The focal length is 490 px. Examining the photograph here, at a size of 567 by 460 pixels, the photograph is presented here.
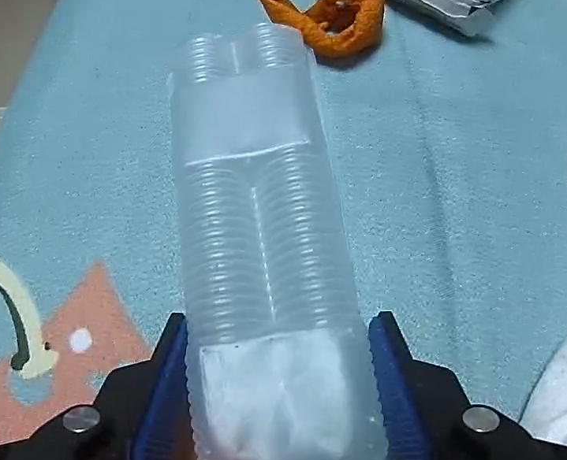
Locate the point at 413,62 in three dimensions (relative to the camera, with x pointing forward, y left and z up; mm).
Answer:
(174, -50, 64)

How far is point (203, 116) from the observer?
13.8 centimetres

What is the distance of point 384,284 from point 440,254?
0.02 m

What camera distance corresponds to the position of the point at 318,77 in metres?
0.17

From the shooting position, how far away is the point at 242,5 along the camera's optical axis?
0.630ft

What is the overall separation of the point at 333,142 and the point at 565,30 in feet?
0.45

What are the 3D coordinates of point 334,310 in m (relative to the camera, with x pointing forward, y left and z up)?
(0.110, -0.012, -0.018)

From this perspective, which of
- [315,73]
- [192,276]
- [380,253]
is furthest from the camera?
[315,73]

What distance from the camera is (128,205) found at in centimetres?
14.9

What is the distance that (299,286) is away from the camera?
0.372 ft

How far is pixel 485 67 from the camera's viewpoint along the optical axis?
17.4 centimetres

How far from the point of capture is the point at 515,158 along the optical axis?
0.15 m

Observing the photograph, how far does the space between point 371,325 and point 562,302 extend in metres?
0.07

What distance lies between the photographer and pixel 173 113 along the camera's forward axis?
0.481 feet

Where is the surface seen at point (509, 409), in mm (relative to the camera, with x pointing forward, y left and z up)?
(117, -62, -49)

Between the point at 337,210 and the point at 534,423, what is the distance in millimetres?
77

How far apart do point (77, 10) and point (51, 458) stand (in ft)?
0.67

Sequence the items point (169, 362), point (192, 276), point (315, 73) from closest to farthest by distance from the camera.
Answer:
1. point (169, 362)
2. point (192, 276)
3. point (315, 73)

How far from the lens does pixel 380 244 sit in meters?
0.14

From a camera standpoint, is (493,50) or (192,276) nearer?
(192,276)

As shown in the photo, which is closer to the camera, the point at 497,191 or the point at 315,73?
the point at 497,191

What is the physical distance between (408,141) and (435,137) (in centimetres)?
1.0

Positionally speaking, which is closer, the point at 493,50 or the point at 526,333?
the point at 526,333
